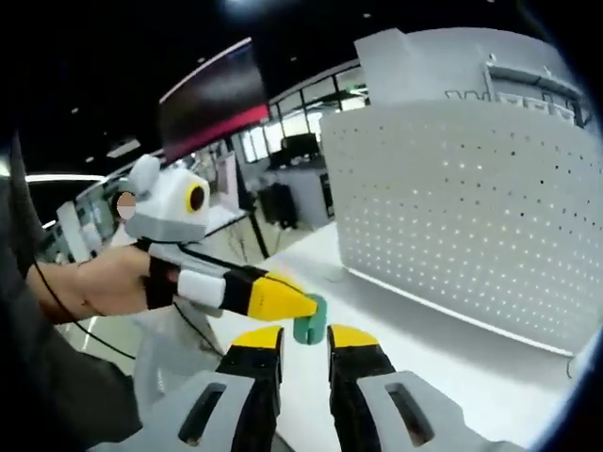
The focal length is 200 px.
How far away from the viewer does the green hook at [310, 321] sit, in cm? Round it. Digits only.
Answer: 14
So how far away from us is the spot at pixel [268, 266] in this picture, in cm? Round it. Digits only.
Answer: 60
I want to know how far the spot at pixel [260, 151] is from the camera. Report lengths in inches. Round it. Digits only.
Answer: 195
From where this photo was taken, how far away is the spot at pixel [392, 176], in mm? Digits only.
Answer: 297
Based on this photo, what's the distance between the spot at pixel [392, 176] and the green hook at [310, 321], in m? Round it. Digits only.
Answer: 0.26
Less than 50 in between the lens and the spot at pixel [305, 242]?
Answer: Yep
